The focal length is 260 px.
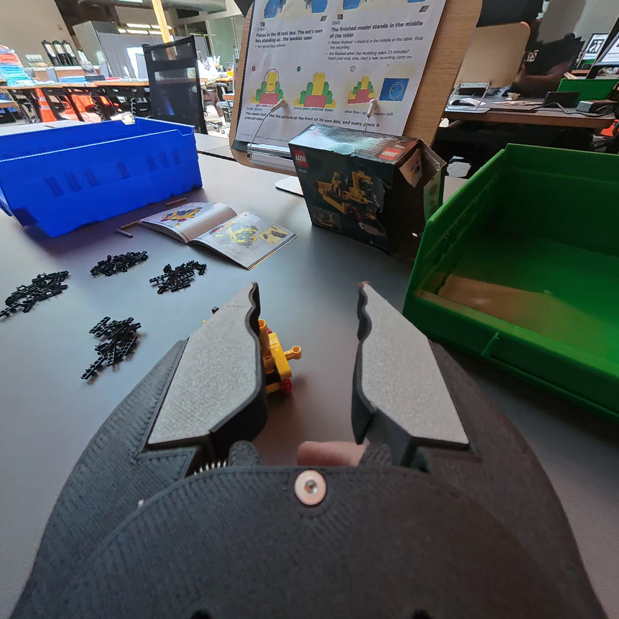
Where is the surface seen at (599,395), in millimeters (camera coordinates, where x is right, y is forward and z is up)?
(170, 152, -50)

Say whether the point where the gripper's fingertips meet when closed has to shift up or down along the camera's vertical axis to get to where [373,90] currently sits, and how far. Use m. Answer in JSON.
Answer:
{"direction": "up", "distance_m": 0.268}

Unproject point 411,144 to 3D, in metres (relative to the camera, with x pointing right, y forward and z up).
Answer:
(0.094, 0.240, 0.152)

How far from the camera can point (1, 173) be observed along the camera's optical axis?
0.311 metres

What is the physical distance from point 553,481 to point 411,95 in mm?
396

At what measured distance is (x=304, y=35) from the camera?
0.364 meters

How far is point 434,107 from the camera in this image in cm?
30.7

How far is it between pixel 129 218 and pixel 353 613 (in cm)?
53.5

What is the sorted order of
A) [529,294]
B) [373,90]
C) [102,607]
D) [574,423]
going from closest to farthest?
[102,607]
[574,423]
[529,294]
[373,90]

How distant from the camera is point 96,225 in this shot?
0.412m

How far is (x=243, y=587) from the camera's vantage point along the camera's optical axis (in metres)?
0.039

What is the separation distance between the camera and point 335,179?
0.973ft

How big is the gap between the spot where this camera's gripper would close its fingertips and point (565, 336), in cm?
24.1

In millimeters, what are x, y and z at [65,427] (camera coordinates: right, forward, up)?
(-169, 180, -82)

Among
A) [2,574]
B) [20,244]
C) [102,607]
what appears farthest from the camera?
[20,244]

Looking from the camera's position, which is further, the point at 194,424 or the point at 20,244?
the point at 20,244

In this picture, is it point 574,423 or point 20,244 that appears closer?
point 574,423

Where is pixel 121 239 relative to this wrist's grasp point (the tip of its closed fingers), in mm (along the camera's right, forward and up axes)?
(-274, 225, 88)

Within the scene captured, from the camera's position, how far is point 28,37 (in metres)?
4.719

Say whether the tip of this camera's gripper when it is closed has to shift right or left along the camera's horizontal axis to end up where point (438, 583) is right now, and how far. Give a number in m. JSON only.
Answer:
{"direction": "right", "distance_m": 0.020}

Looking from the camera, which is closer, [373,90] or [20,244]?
[373,90]

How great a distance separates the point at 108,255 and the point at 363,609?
431mm

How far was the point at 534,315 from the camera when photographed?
0.811 feet

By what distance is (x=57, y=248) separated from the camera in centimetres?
36.3

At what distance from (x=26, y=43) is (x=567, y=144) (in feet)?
27.296

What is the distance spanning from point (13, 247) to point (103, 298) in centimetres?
22.7

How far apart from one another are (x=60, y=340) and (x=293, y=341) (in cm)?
21.4
